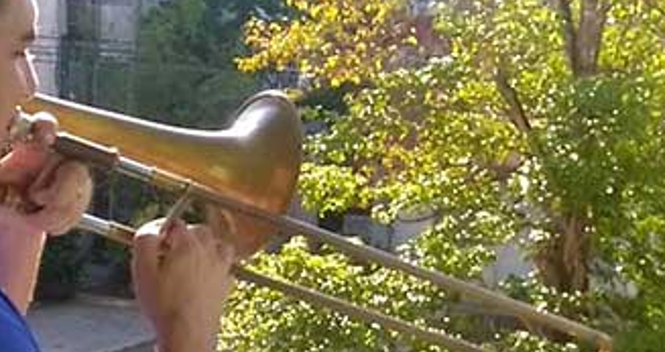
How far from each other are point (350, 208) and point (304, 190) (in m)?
0.30

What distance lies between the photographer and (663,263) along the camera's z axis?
6299 millimetres

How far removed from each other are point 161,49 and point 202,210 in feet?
51.2

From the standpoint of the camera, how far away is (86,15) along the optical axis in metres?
18.3

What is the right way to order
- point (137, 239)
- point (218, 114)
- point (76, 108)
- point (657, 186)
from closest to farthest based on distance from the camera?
point (137, 239) < point (76, 108) < point (657, 186) < point (218, 114)

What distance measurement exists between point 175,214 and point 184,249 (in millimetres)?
222

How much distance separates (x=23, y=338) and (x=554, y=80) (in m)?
5.68

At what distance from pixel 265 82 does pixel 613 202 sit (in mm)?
10057

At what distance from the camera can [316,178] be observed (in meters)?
6.83

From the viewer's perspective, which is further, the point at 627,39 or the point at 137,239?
the point at 627,39

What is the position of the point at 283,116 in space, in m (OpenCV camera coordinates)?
(-0.07, -0.08, 2.09)

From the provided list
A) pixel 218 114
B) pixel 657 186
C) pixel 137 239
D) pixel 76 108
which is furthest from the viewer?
pixel 218 114

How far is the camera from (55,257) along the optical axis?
17.2 meters

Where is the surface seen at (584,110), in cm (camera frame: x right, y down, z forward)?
(100, -26, 613)

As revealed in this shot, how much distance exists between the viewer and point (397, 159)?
23.0 ft

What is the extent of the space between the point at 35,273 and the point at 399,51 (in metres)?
6.05

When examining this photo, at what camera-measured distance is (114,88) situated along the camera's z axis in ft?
56.3

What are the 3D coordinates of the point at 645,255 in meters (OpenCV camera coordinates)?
(1.28, 0.33, 6.26)

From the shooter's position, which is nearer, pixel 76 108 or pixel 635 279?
pixel 76 108

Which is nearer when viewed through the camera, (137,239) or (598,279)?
(137,239)

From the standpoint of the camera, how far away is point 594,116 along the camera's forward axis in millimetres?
6109

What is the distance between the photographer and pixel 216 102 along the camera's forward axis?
54.6ft

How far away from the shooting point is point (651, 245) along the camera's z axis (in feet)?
20.8
